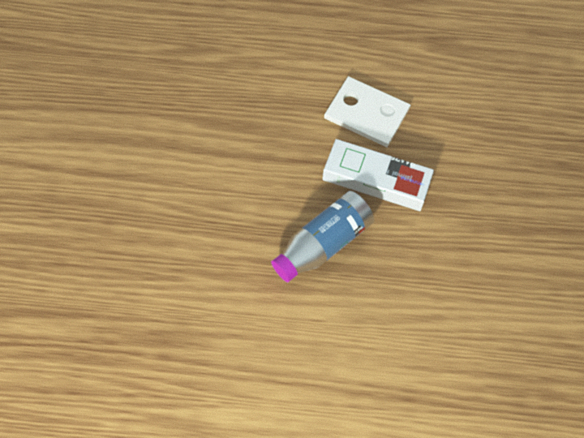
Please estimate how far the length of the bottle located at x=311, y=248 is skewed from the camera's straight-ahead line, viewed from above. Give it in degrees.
47
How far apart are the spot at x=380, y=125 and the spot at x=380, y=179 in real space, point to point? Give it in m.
0.087
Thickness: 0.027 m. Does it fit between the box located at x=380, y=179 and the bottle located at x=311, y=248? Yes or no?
no
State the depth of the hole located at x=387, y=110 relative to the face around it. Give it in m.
0.003
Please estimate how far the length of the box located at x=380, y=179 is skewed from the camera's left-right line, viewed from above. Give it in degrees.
20
